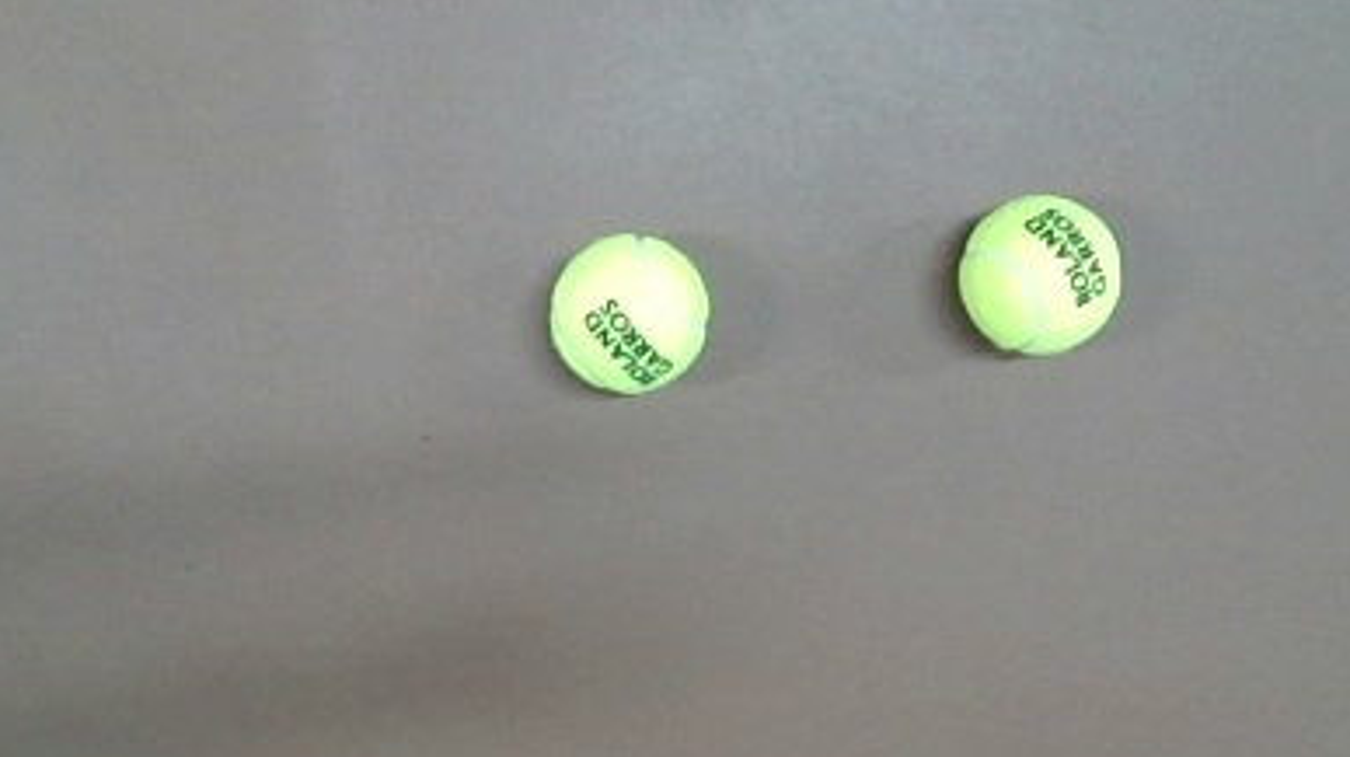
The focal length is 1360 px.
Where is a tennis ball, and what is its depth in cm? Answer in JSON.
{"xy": [626, 291], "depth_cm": 56.1}
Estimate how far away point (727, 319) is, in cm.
62.4
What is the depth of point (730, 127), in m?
0.607
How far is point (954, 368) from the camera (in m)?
0.629
